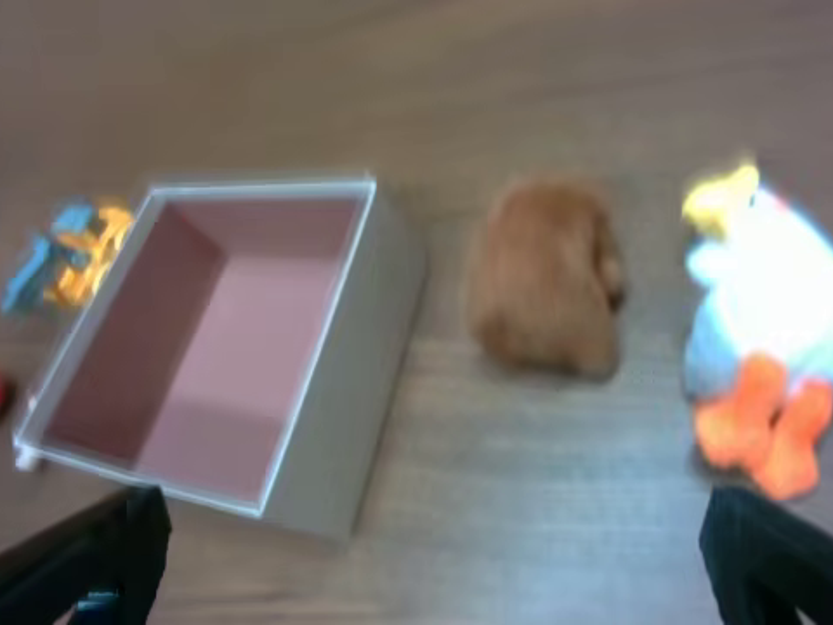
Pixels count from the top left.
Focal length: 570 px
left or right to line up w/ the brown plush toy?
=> I'm going with right.
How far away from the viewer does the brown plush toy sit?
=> Estimated at 0.284m.
